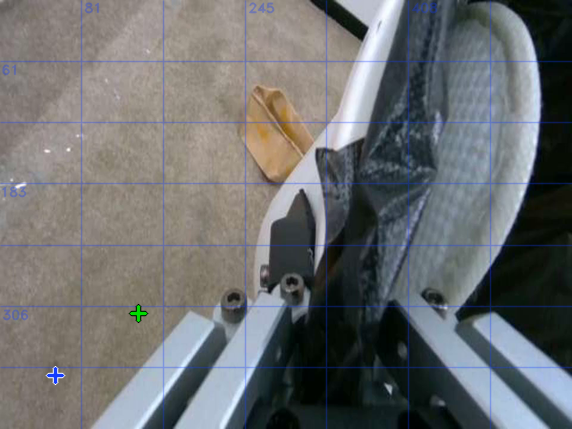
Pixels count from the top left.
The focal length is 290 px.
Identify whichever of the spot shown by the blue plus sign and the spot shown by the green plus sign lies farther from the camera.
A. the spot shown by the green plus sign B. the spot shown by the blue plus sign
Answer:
A.
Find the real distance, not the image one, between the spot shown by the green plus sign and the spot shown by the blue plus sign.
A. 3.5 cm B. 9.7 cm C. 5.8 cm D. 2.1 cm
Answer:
B.
